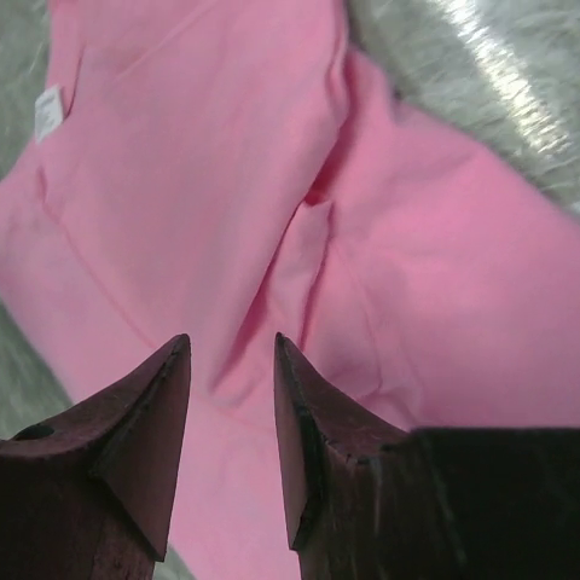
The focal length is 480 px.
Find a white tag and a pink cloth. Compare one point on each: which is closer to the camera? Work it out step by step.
White tag: at (48, 109), depth ~ 25.9 cm
Pink cloth: at (233, 187), depth ~ 19.9 cm
Compare the depths: 19.9 < 25.9
Closer: pink cloth
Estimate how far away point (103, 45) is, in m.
0.222
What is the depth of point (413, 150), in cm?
16.0
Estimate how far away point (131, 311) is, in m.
0.247
